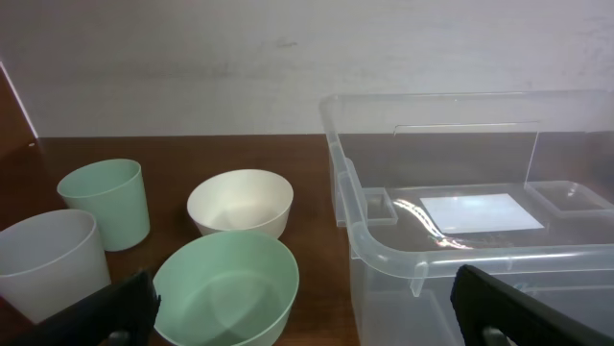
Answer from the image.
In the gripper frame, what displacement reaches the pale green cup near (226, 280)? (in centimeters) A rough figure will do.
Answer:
left by 8 centimeters, then down by 16 centimeters, then forward by 16 centimeters
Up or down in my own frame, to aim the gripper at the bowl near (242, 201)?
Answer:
down
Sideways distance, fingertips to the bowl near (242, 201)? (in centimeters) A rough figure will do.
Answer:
left by 9 centimeters
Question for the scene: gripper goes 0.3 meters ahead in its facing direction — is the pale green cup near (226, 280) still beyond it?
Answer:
no
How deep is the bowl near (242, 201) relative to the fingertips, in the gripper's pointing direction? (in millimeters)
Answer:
about 276 millimeters
